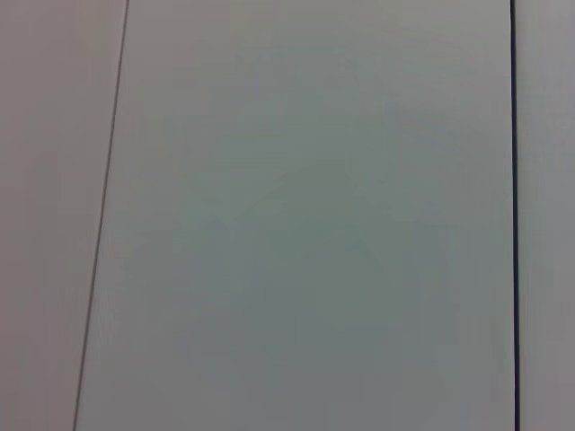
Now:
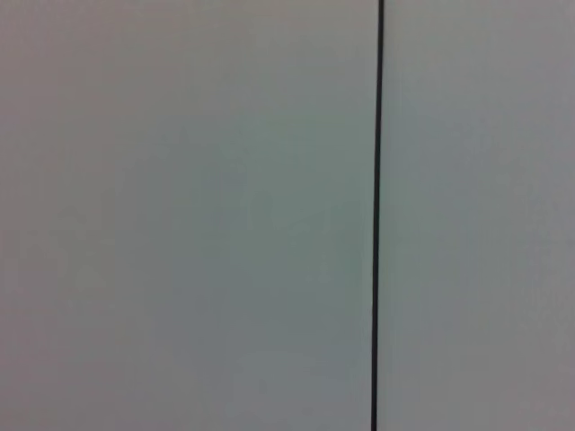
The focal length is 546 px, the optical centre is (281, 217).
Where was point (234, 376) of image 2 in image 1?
out of view
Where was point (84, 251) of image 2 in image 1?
[260, 327]
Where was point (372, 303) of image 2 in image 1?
[513, 386]
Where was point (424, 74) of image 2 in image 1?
[554, 191]
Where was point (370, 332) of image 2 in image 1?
[512, 413]
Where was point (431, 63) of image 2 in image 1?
[561, 182]
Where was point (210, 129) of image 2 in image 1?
[367, 231]
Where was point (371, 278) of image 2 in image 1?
[512, 365]
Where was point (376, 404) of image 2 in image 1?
out of view
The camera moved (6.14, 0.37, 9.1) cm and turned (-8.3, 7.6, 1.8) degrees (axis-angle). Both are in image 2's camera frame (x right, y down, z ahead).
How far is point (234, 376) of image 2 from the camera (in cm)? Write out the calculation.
Same point in image 1: out of view, so can't triangulate
Depth ≈ 38.0 cm
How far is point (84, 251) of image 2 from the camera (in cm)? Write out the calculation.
Same point in image 1: (260, 327)
Lens distortion: small
Without the rotation = (260, 327) rotated by (8.3, -7.6, -1.8) degrees = (190, 249)
Disparity in x = 190 - 84 = 106 px
Pixels from centre = 190 - 281 = -91 px
Depth = (focal length * move right - pixels from centre * move ahead) / disparity = (546 * 6.14 - (-91) * 9.1) / 106 = (3352.44 - (-828.1)) / 106 = 4180.54 / 106 = 39.4 cm
